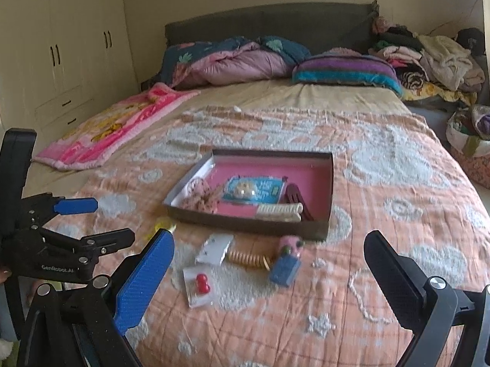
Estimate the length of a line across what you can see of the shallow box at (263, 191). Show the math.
True size: about 31.8 cm
Edges: (175, 184), (332, 197)
Size in pixels = sqrt((332 - 175)^2 + (197 - 184)^2) = 158 px
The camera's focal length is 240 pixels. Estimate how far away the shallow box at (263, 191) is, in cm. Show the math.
Distance from the camera = focal length * true size / size in pixels = 240 * 31.8 / 158 = 48.3 cm
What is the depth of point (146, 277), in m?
0.082
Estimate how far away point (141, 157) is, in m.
0.682
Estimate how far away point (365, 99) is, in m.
1.000
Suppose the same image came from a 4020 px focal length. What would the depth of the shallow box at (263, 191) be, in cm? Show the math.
Distance from the camera = focal length * true size / size in pixels = 4020 * 31.8 / 158 = 809.1 cm
